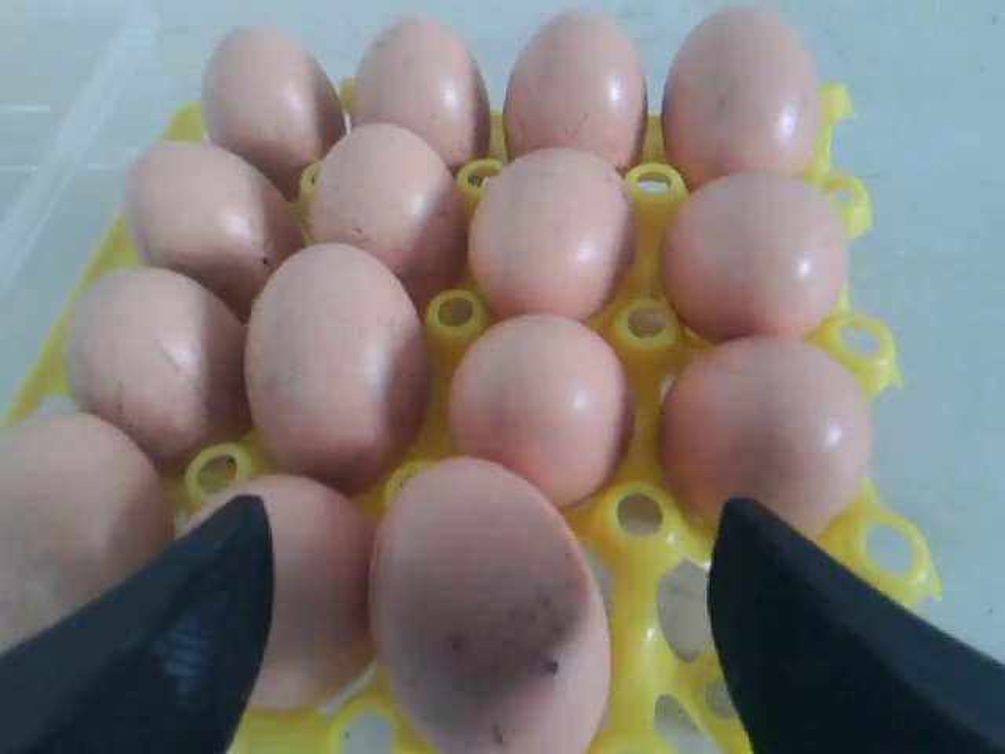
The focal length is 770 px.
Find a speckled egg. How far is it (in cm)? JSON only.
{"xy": [486, 603], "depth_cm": 13.1}
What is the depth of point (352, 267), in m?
0.179
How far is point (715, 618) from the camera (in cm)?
11.8
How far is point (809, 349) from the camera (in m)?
0.159
